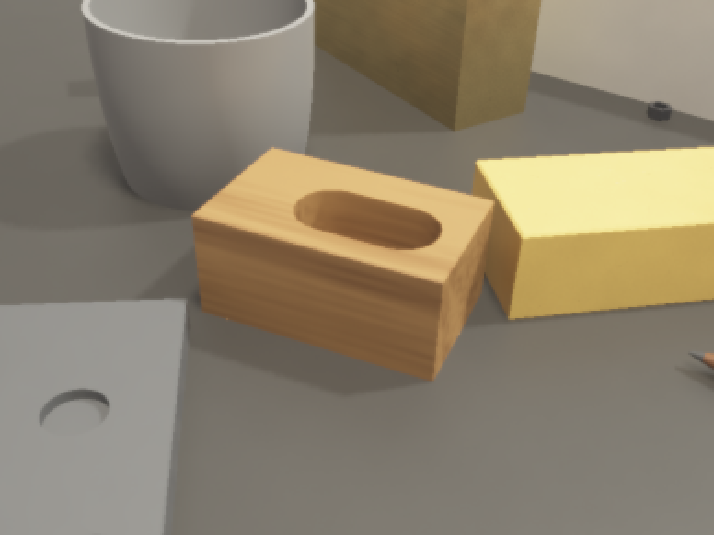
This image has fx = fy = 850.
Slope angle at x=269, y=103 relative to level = 88°
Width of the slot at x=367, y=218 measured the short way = 2.3 centimetres
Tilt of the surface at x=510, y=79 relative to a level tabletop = 90°
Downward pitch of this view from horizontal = 35°
